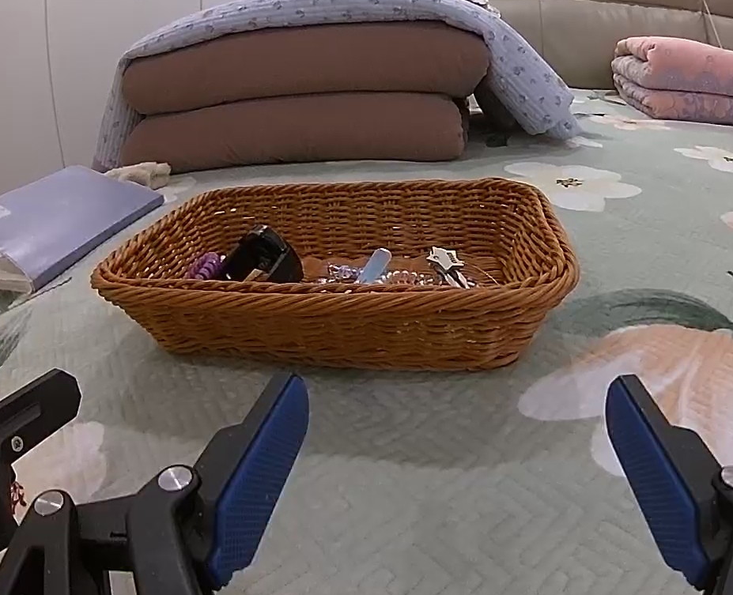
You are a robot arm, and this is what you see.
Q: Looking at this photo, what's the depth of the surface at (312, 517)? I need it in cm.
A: 19cm
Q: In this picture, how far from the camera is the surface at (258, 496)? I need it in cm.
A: 9cm
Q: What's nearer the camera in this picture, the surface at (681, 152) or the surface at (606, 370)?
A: the surface at (606, 370)
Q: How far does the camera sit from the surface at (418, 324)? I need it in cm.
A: 24cm
